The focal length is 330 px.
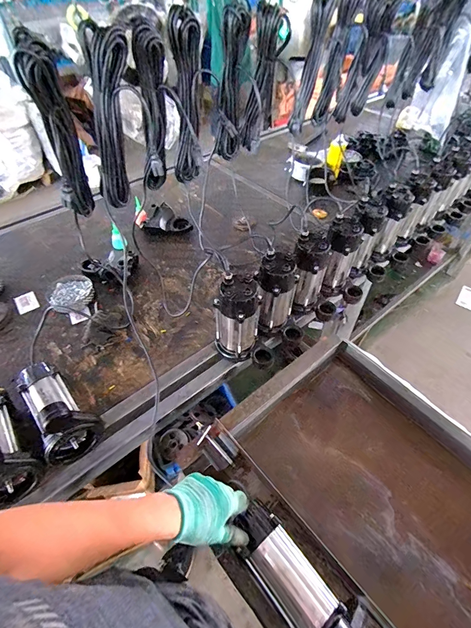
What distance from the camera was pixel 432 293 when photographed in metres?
2.08

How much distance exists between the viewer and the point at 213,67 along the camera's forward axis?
2.642ft

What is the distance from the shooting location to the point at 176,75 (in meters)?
0.79

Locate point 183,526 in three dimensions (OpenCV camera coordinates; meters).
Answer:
(-0.073, 0.296, 0.464)

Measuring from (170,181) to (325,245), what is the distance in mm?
872

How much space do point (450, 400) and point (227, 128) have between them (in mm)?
1596

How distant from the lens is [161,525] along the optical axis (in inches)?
17.88

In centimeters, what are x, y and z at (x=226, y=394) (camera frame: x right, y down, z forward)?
(-4.0, 36.3, 150.0)

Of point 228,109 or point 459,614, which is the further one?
point 228,109

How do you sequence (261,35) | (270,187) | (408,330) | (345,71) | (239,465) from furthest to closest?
1. (408,330)
2. (270,187)
3. (345,71)
4. (261,35)
5. (239,465)

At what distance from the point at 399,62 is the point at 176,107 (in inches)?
37.39

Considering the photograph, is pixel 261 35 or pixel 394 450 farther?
pixel 394 450

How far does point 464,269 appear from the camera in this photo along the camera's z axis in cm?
217.2

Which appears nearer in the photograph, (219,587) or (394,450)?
(394,450)

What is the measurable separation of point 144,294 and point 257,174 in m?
0.93

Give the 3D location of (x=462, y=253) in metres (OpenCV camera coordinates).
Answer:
(1.379, -0.368, 2.028)

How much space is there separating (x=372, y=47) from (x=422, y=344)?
1.45m

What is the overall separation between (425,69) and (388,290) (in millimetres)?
1208

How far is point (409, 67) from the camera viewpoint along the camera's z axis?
127.3 centimetres

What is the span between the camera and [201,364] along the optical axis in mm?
875

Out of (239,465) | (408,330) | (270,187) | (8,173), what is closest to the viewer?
(8,173)

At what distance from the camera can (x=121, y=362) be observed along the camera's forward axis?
880 mm

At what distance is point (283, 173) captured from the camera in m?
1.60
